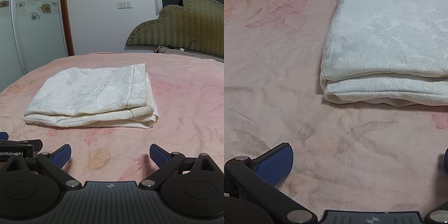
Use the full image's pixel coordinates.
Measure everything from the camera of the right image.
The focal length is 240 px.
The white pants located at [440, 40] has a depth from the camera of 22.5 centimetres.
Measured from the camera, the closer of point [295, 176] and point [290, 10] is point [295, 176].
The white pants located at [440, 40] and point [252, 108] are 19.6 centimetres apart.
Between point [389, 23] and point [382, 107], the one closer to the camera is point [382, 107].
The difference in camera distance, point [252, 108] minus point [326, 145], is 3.3 centimetres.
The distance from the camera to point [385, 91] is 19.4 centimetres.
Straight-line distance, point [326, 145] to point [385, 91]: 6.4 centimetres.
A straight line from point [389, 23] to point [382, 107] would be 10.4 centimetres long.
